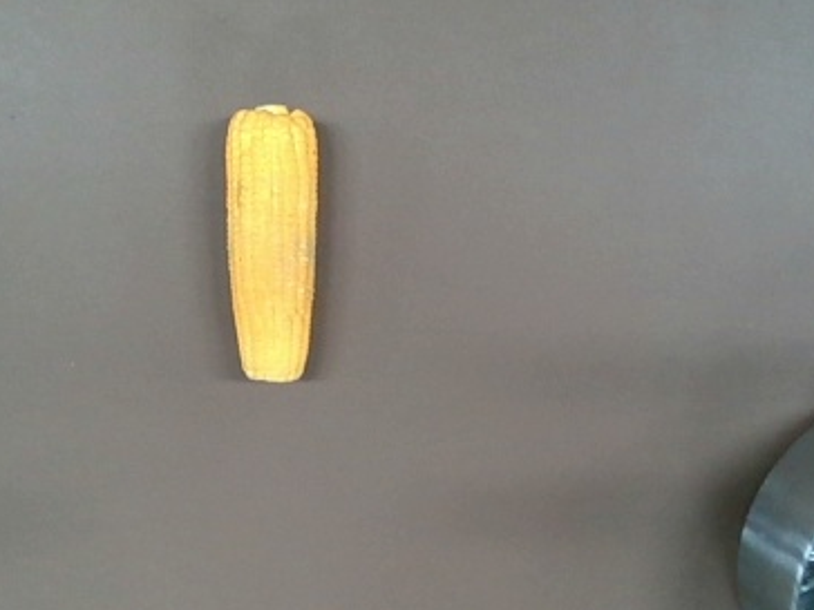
Input: Would the corn at [273, 161] go between two walls 2 centimeters apart?
a) Yes b) No
Output: b) No
Input: Estimate the physical length of the corn at [273, 161] from the picture.
a) 7.3 centimeters b) 15.2 centimeters
Output: b) 15.2 centimeters
